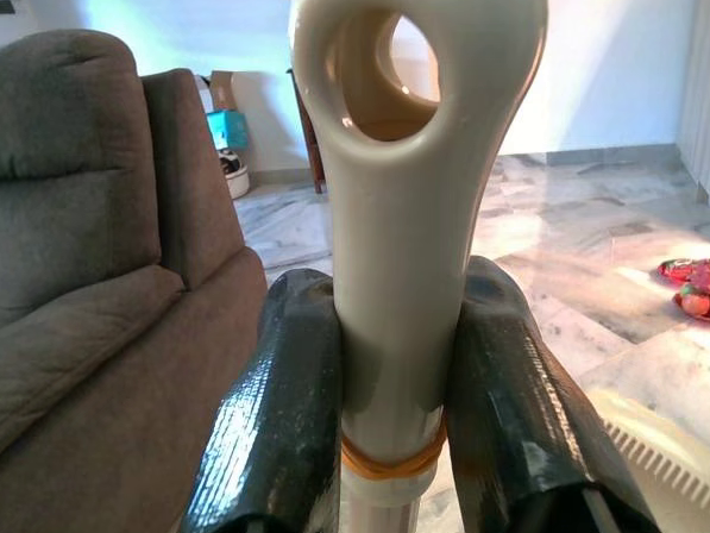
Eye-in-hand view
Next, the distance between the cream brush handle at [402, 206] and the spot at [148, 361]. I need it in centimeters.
80.0cm.

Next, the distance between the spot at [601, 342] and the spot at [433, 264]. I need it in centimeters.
132.2cm.

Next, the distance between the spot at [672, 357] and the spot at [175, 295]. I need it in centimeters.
110.8cm.

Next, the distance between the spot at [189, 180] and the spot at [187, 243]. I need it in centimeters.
11.2cm.

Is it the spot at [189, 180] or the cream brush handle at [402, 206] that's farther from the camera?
The spot at [189, 180].

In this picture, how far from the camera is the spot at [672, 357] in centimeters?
113.5cm.

